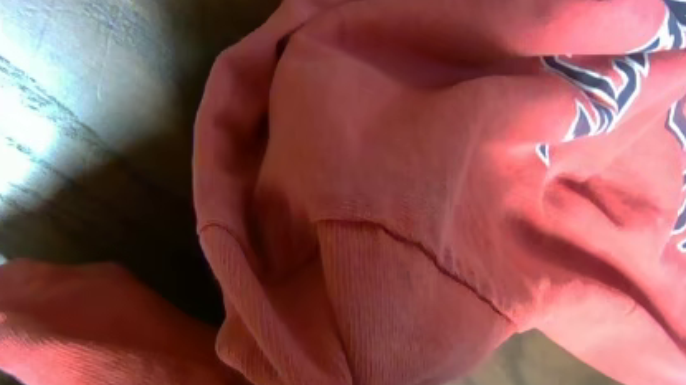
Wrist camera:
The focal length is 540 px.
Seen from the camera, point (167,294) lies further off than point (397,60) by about 3.3 centimeters.
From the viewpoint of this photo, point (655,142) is 22.5 centimeters away.
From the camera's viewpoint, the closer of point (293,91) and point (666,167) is point (293,91).
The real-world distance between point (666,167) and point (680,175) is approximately 1.1 centimeters.
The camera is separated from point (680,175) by 23.7 centimeters.
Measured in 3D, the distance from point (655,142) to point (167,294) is 20.6 centimeters.
